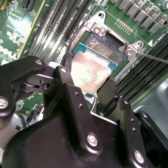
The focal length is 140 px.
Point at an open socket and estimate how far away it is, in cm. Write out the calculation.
Pixel: (105, 47)
Edges: (87, 38), (123, 60)
Size in the image = sqrt((123 - 87)^2 + (60 - 38)^2) = 42 px
Physical size: about 5.1 cm
Distance from the camera = focal length * physical size / size in the image = 140 * 5.1 / 42 = 17.0 cm
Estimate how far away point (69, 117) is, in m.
0.071
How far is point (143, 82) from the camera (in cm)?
18.5
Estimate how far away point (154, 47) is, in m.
0.160
